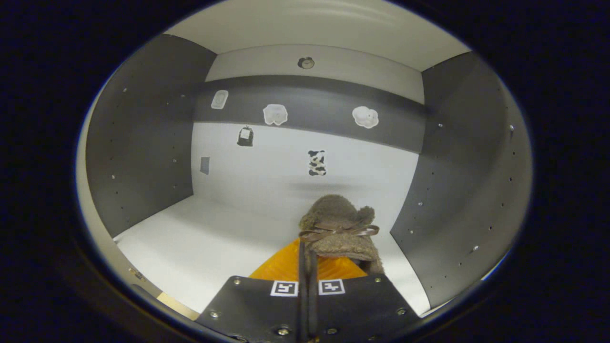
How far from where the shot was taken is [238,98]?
0.242m

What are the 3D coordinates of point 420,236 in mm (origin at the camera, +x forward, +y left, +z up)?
(186, -190, -116)

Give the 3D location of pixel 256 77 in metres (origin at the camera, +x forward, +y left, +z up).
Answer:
(0.228, 0.097, 0.215)

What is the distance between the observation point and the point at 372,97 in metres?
0.224

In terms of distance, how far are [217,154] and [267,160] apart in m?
0.116

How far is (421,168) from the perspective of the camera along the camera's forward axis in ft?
0.752

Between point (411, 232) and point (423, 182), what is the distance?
10.6 centimetres

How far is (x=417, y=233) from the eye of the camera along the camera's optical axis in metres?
0.197

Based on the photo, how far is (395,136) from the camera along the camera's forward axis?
0.239 meters

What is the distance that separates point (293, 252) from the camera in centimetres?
11.6

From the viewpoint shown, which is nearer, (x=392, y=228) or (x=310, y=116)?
(x=310, y=116)

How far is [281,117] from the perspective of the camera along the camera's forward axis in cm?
24.9

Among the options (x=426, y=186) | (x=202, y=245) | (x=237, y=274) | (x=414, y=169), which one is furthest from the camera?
(x=414, y=169)

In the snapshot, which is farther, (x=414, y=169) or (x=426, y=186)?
(x=414, y=169)

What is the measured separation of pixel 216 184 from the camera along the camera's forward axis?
0.979 feet

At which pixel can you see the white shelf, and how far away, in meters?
[200,238], 0.189 meters

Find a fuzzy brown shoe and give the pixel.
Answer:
[340, 228]

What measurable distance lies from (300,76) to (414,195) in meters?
0.327

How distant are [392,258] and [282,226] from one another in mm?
227
